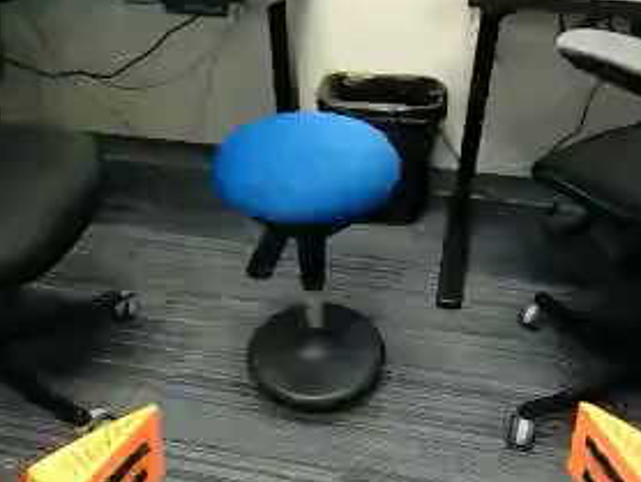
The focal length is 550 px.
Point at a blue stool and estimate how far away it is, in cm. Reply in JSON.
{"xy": [303, 169], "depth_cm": 87.6}
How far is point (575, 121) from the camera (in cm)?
168.3
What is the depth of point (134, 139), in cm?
208.1
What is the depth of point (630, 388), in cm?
128.6
